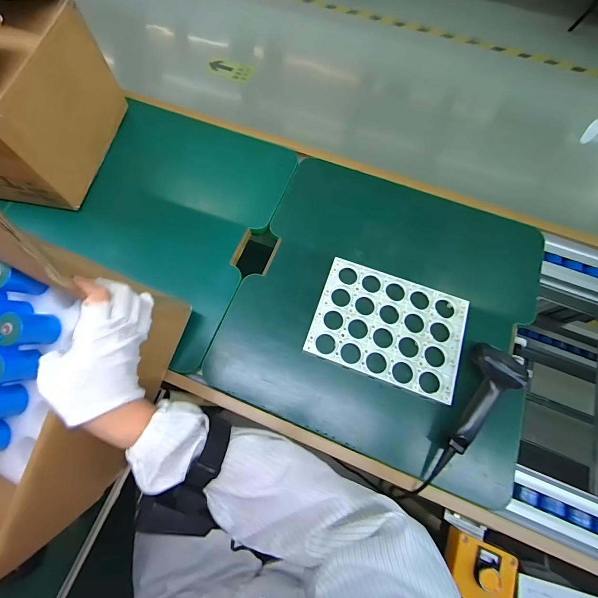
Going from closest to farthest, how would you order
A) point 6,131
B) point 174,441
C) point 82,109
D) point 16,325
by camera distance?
1. point 174,441
2. point 16,325
3. point 6,131
4. point 82,109

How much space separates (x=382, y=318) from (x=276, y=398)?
0.221 m

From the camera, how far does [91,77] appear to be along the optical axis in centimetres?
57.4

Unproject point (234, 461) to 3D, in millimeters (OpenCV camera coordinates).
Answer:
(-62, 155, 327)

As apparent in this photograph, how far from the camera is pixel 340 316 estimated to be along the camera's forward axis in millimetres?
564

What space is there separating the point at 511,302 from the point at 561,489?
0.953 ft

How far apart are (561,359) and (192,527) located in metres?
0.956

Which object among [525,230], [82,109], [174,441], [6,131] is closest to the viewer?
[174,441]

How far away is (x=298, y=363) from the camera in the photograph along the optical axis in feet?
1.785

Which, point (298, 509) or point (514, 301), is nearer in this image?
point (298, 509)

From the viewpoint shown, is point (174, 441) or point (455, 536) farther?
point (455, 536)

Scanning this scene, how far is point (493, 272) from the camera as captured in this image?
0.639m

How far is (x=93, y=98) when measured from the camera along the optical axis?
1.938 feet

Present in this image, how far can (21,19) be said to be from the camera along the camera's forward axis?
0.430 meters

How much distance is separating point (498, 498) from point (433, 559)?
0.890 ft

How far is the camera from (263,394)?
0.536 metres

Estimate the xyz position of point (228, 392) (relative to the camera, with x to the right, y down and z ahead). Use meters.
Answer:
(-0.114, 0.149, 0.540)

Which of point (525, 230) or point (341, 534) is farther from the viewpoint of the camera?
point (525, 230)

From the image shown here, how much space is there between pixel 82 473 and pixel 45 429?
131 mm

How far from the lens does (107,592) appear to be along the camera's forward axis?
21.62 inches

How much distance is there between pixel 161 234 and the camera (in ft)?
2.034

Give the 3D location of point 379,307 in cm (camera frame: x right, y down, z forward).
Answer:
(13.4, 1.2, 56.7)

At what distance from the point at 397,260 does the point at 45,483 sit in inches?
23.98
